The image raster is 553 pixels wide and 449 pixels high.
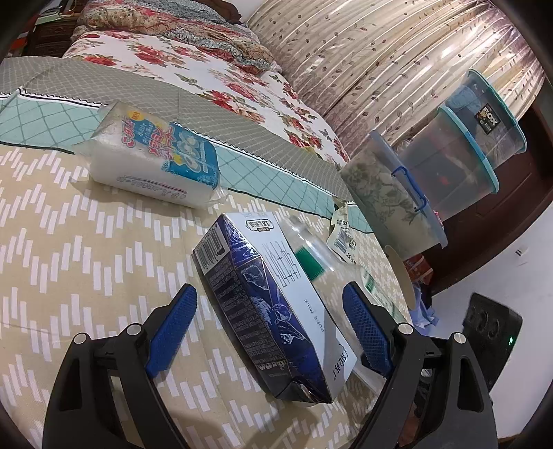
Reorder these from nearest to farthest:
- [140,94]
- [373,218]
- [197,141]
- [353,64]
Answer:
[197,141]
[140,94]
[373,218]
[353,64]

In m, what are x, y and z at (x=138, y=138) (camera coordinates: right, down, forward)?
(-0.084, -0.060, 0.106)

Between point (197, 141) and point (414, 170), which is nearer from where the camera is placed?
point (197, 141)

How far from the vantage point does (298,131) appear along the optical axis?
2.702 feet

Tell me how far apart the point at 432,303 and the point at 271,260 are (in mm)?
1489

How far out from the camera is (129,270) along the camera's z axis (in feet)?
0.33

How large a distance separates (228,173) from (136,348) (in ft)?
0.65

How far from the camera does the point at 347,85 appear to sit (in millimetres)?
1124

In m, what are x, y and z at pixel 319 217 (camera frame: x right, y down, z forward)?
(0.075, -0.022, 0.321)

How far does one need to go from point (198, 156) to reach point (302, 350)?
0.480 ft

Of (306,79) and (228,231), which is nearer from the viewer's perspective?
(228,231)

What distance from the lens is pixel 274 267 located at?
0.384 ft

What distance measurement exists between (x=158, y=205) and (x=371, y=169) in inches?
26.79

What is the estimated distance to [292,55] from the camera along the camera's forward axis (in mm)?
1253

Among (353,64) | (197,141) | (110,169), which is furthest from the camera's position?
(353,64)

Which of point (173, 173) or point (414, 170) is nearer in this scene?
point (173, 173)

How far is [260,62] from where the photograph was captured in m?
1.06

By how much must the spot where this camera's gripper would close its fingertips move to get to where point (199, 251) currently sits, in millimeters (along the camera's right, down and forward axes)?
(-47, -22, 3)

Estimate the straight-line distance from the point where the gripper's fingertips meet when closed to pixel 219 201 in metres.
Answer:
0.10

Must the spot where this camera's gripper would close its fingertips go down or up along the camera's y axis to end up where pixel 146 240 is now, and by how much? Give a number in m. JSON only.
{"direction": "up", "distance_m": 0.029}

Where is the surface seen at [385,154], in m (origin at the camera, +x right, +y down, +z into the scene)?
(0.369, -0.249, 0.578)

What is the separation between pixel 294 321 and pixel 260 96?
101.8cm

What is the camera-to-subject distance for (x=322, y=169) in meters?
0.52

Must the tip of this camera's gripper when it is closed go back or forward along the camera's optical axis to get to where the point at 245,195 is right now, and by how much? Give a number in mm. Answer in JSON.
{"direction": "forward", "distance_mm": 92}

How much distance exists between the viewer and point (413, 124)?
3.039 feet

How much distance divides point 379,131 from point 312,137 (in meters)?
0.56

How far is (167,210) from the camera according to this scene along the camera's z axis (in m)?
0.14
